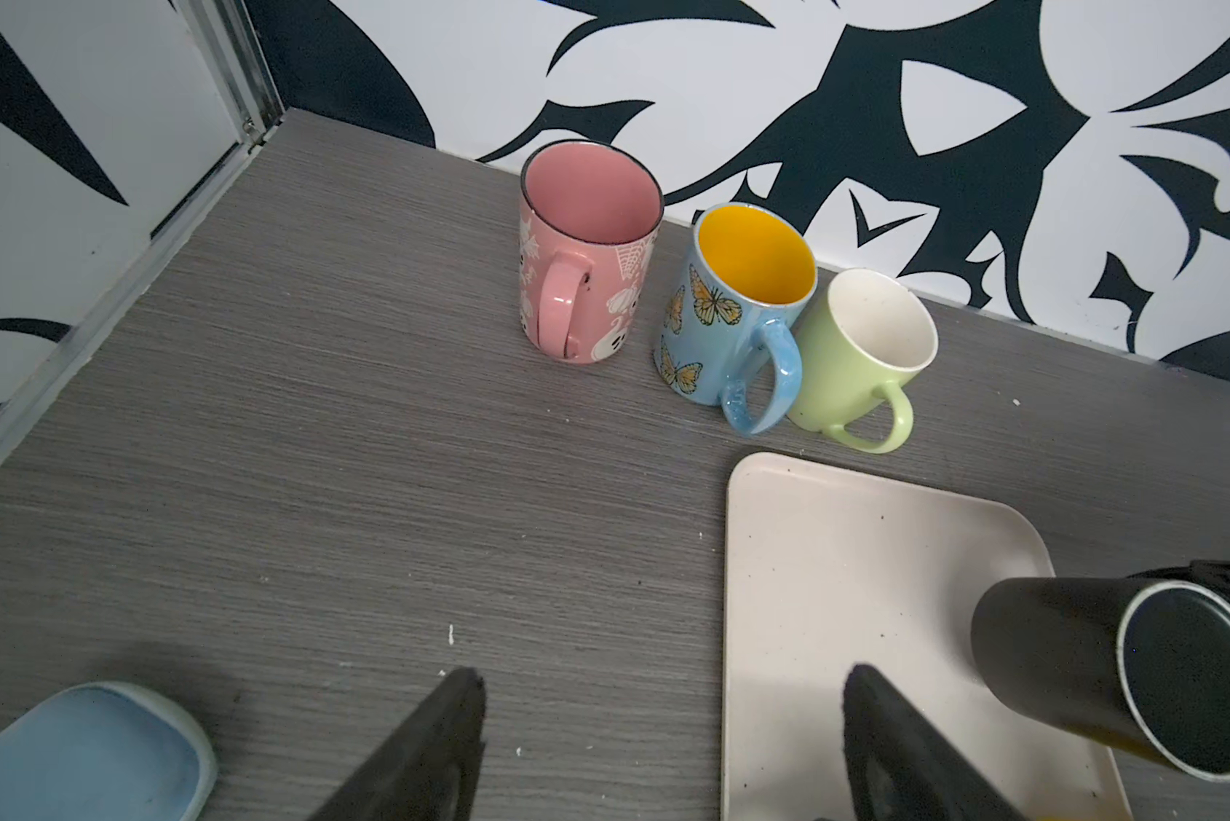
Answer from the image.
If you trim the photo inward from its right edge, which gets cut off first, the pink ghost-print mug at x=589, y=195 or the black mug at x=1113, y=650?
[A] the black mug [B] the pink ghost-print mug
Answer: A
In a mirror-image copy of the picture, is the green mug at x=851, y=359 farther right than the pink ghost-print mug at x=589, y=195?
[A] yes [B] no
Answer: B
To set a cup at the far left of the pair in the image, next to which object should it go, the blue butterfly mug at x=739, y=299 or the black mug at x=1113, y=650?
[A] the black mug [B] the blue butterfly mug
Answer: B
